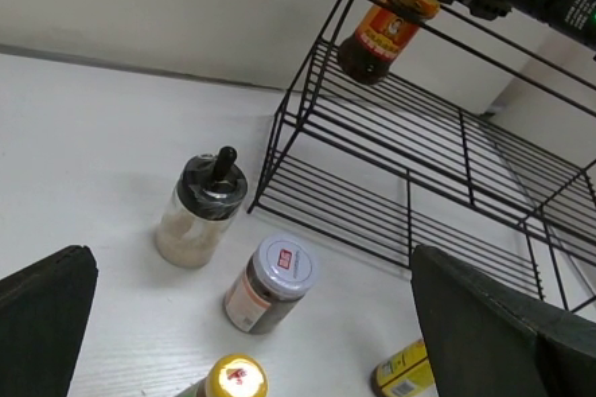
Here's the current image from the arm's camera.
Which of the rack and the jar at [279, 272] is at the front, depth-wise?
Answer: The nearer one is the jar.
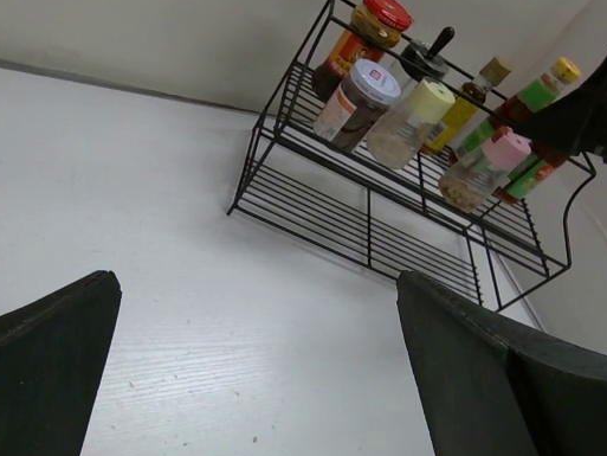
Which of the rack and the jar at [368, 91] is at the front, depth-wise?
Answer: The nearer one is the jar.
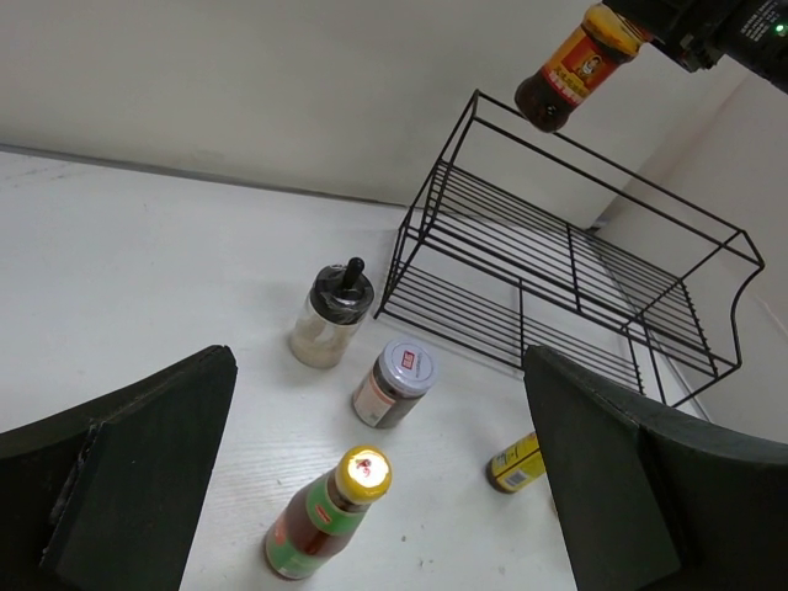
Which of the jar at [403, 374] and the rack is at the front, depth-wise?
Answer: The nearer one is the jar.
